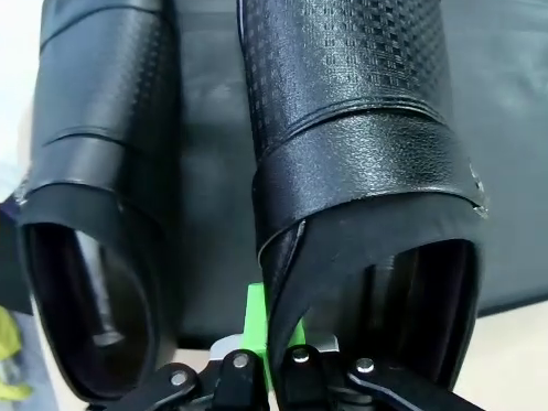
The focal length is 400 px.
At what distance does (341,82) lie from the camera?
0.107 metres

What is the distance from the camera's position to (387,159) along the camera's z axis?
97mm

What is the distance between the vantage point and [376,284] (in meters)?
0.141

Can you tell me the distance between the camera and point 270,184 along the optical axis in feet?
0.365

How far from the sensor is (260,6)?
12.5 centimetres

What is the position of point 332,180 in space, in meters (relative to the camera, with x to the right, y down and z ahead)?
(0.014, -0.006, 0.098)

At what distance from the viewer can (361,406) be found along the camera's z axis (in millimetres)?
98

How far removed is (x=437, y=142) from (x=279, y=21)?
6.2 centimetres

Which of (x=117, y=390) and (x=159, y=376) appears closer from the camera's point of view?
(x=159, y=376)

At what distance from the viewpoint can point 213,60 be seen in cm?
22.1

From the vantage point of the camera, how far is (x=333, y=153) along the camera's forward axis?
0.101m

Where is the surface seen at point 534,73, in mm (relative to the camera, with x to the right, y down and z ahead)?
(183, -92, 228)

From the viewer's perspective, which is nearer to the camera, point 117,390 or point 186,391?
point 186,391

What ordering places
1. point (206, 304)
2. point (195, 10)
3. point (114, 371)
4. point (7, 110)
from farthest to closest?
point (7, 110) > point (206, 304) > point (195, 10) > point (114, 371)

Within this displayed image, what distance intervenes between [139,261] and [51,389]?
150.2 cm

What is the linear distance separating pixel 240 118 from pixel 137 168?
0.080 meters

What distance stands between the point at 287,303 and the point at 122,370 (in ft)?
0.469

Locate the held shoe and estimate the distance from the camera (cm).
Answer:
[353, 94], 10.5 cm
